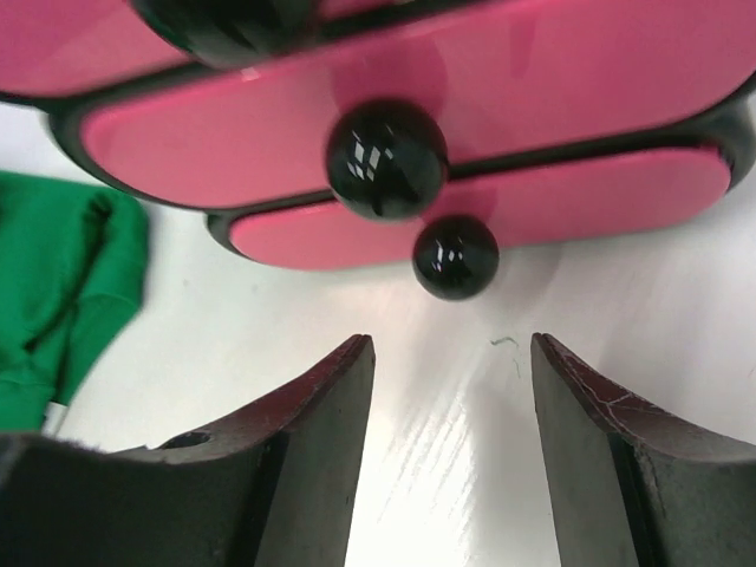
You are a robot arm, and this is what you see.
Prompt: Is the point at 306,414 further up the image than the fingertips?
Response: No.

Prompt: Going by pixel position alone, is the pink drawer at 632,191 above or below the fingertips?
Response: In the picture, the pink drawer at 632,191 is above the fingertips.

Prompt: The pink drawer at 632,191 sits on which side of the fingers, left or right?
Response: Right, I think.

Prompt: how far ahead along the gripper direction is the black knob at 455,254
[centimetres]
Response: The black knob at 455,254: 2.8 centimetres.

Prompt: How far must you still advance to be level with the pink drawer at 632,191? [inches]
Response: Something like 1.6 inches.

